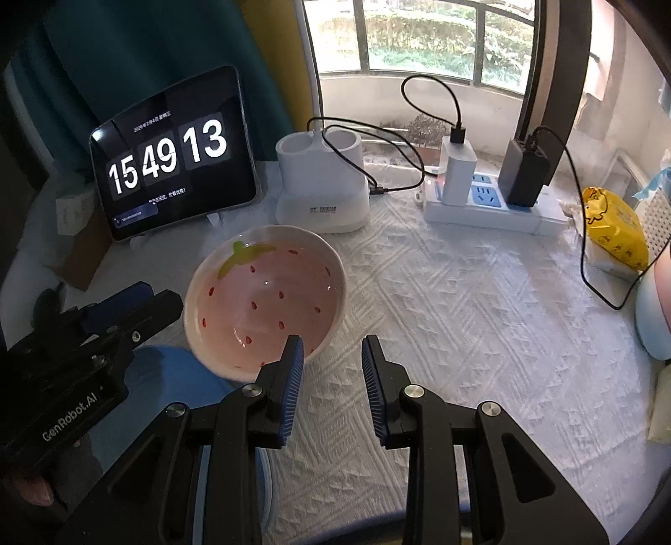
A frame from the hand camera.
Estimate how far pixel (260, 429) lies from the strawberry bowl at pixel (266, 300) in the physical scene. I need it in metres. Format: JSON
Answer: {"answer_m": 0.159}
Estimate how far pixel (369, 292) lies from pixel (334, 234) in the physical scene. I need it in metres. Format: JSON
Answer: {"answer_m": 0.074}
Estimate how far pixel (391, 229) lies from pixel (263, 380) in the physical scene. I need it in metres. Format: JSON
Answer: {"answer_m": 0.204}
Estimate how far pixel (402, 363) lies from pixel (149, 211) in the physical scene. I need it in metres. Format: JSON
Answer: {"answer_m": 0.338}
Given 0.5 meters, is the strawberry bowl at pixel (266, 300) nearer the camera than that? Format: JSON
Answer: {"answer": true}
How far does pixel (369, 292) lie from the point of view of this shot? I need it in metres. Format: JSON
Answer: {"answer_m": 0.219}
